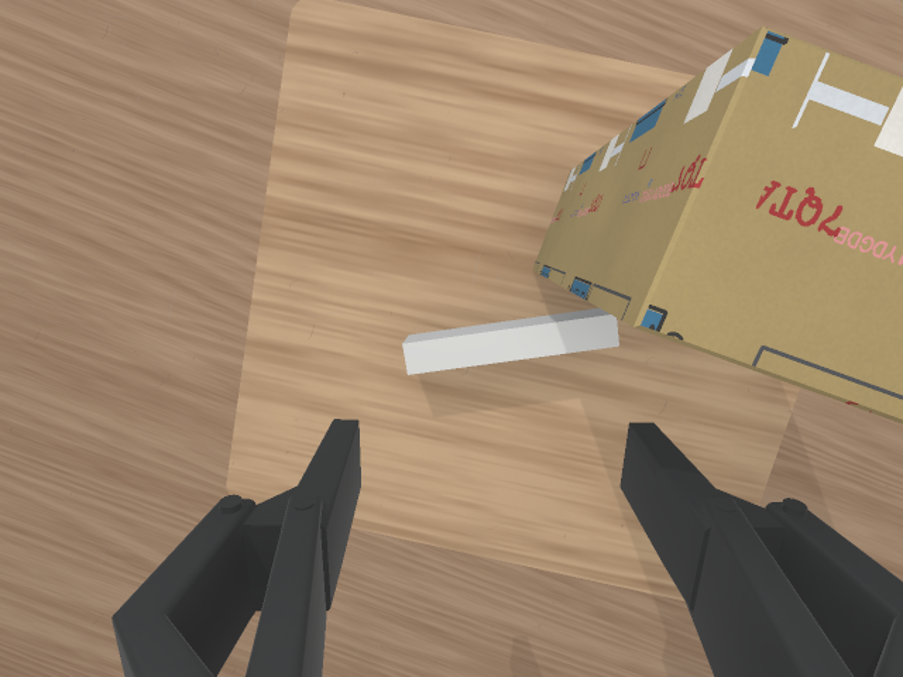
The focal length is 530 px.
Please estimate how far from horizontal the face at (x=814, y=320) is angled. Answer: Around 0°.
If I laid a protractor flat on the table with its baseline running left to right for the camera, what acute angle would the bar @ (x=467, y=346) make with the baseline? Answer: Around 9°.
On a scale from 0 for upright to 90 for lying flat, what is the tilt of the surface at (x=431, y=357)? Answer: Around 90°.
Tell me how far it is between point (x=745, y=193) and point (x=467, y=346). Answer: Around 7.1 inches.
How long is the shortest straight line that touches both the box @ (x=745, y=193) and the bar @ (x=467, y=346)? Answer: Around 0.2 inches.
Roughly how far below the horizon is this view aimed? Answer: Around 79°.
